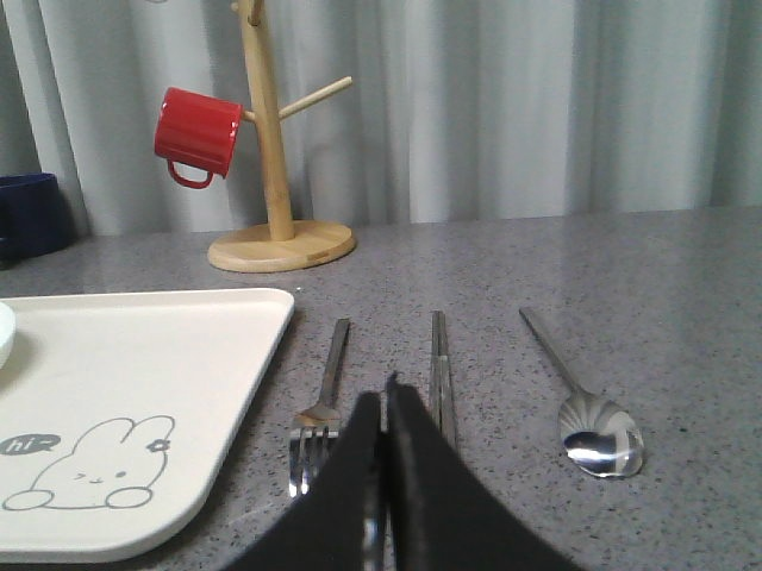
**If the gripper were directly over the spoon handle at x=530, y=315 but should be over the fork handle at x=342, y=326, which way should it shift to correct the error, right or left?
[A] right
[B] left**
[B] left

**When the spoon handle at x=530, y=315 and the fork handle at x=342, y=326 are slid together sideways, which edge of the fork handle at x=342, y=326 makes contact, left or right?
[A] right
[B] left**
[A] right

